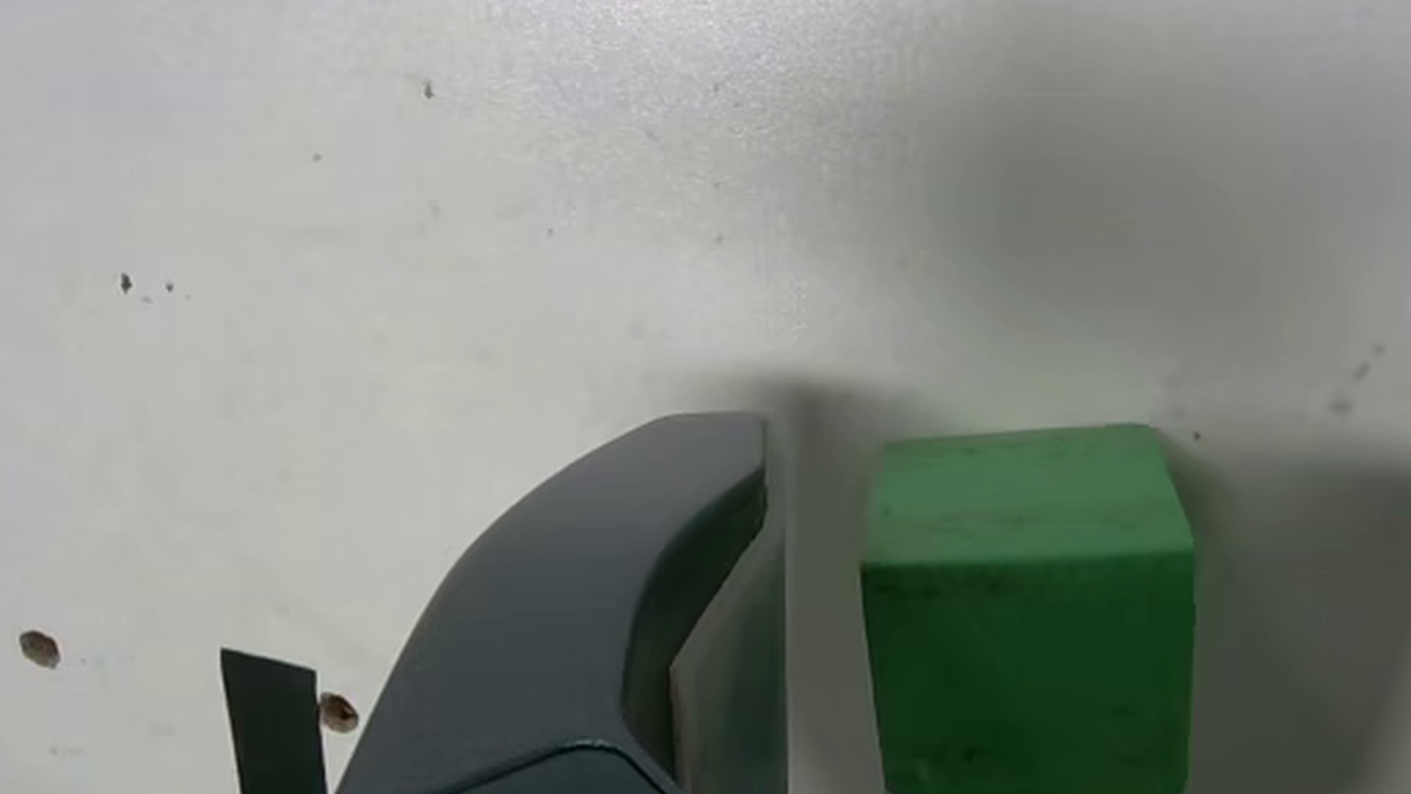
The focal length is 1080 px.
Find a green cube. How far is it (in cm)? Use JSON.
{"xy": [1029, 616], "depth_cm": 12.3}
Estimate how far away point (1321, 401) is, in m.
0.149
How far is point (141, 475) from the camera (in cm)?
19.1
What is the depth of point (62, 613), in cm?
21.1
